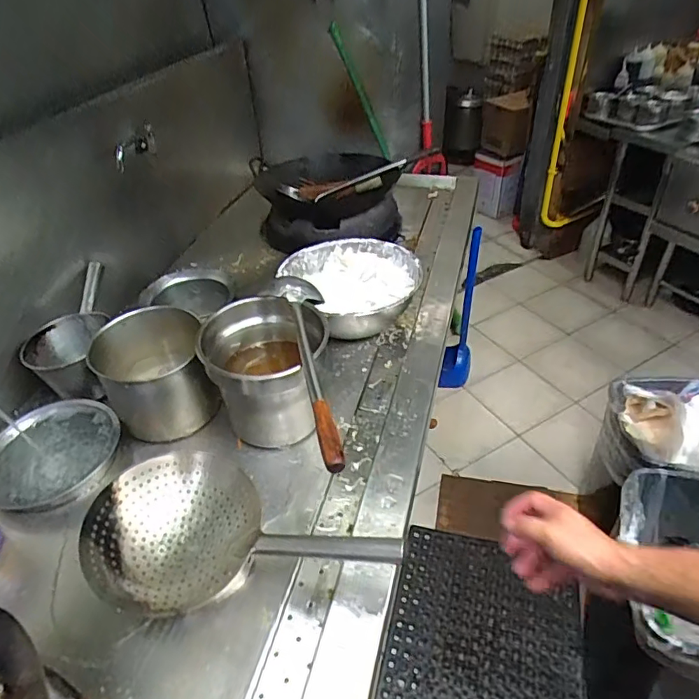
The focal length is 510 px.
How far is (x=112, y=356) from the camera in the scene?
105.1cm

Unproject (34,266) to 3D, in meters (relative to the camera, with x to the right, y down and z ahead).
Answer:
(-0.761, -0.200, 1.231)

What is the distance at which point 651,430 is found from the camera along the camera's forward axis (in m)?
1.17

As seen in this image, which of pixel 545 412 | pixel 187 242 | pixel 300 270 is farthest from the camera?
pixel 545 412

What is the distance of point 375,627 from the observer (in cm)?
71.0

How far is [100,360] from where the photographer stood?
1.05 metres

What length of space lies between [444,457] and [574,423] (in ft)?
1.87

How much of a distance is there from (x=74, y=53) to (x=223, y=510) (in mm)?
1260

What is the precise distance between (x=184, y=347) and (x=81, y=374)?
0.22 metres

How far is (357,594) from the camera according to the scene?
737 mm

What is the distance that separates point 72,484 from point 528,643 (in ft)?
3.86

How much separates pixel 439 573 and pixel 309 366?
1005 millimetres

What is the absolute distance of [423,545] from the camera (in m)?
1.57

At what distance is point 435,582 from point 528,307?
4.992ft

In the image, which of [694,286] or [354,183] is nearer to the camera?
[354,183]

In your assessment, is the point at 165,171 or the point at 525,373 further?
the point at 525,373

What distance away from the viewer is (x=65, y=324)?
111.2 cm

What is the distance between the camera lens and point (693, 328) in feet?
7.86

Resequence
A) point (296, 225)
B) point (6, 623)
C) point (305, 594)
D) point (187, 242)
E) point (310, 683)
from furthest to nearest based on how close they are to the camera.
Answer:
point (187, 242) > point (296, 225) > point (305, 594) > point (310, 683) > point (6, 623)

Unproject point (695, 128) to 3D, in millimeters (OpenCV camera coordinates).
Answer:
(1525, -975, 2249)

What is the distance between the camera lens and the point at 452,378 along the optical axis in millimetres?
2114

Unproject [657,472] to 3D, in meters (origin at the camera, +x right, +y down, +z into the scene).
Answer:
(0.698, 0.279, 1.155)

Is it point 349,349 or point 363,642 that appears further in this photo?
point 349,349
